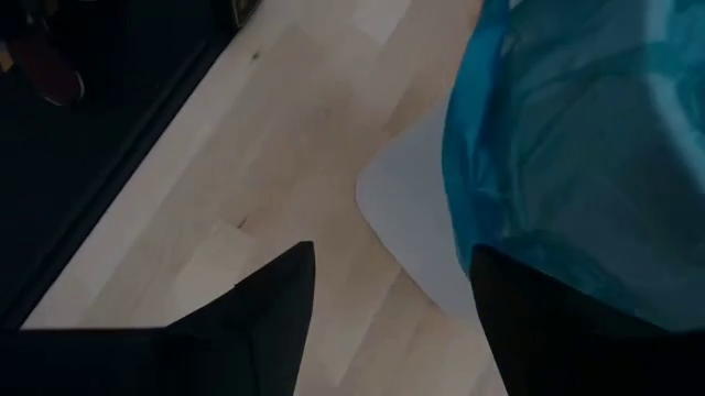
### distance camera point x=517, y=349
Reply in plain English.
Looks like 0.079 metres.

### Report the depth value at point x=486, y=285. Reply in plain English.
Depth: 0.092 metres.

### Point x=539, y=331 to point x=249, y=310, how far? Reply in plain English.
Roughly 0.057 metres in a straight line.

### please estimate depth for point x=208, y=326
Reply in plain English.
0.061 metres from the camera.

